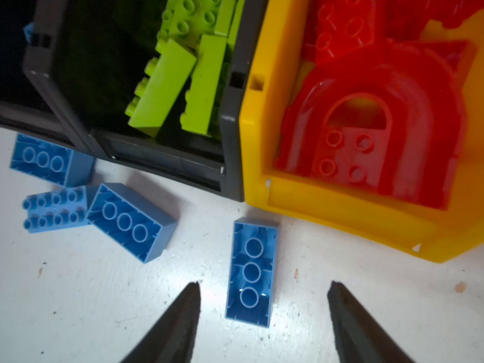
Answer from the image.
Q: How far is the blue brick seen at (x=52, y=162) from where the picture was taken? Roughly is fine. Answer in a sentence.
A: By my estimate, the blue brick seen at (x=52, y=162) is 18 cm from the camera.
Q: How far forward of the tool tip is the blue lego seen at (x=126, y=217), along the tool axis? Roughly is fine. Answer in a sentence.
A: For the fingertips to be even with the blue lego seen at (x=126, y=217), the arm must advance 8 cm.
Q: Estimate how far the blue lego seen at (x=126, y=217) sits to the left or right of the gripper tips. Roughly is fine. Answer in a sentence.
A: Lining my fingers up with the blue lego seen at (x=126, y=217) takes a sideways move of 11 cm to the left.
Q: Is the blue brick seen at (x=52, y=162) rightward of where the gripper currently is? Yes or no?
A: no
